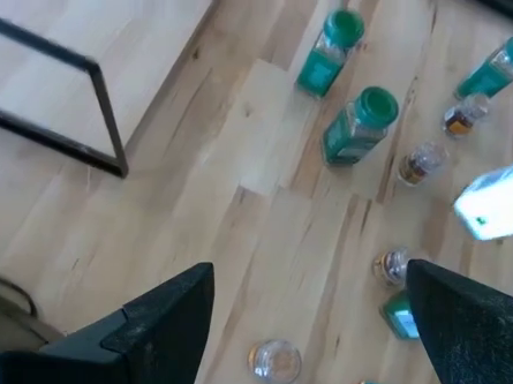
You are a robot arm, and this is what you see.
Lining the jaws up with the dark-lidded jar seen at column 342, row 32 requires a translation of 65 mm to the right and 99 mm up.
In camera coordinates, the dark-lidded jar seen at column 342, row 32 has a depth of 398 mm.
